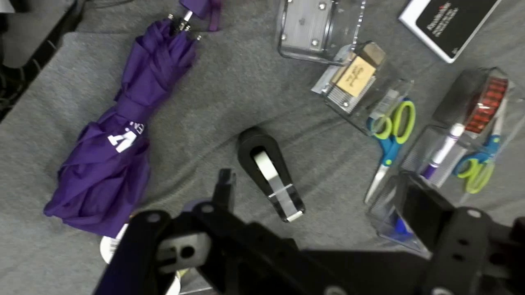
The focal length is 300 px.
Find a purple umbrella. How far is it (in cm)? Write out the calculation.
Pixel: (104, 169)
Edge pixels: (74, 227), (188, 33)
Apparent span = √((188 − 74)² + (227 − 33)²) = 225 px
True span ≈ 30.5 cm
Depth = focal length × true span ÷ apparent span = 300 × 30.5 ÷ 225 = 40.7 cm
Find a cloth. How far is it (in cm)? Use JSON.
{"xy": [243, 89], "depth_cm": 47.1}
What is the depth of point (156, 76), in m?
0.381
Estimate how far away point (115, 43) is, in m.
0.410
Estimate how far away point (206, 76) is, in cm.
45.3
